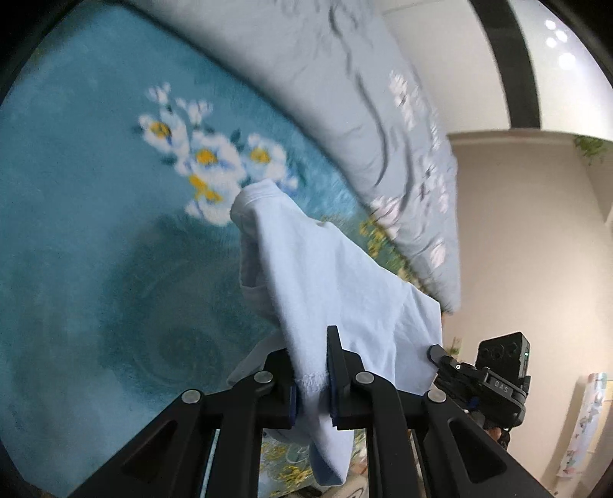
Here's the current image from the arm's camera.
> Need to know the nearer one: the spot at pixel column 449, row 386 or the spot at pixel column 314, row 189.
The spot at pixel column 449, row 386
> Need to know the nearer one: the spot at pixel column 384, row 144 or the spot at pixel column 317, row 146.
The spot at pixel column 317, row 146
> Need to know the nearer one: the spot at pixel column 251, row 173 or the spot at pixel column 320, row 179.
The spot at pixel column 251, row 173
> Guess how far the spot at pixel column 354, row 125 is from the lens.
37 cm
> What's the spatial distance between the spot at pixel column 251, row 173 and the spot at pixel column 314, row 189?
12 cm
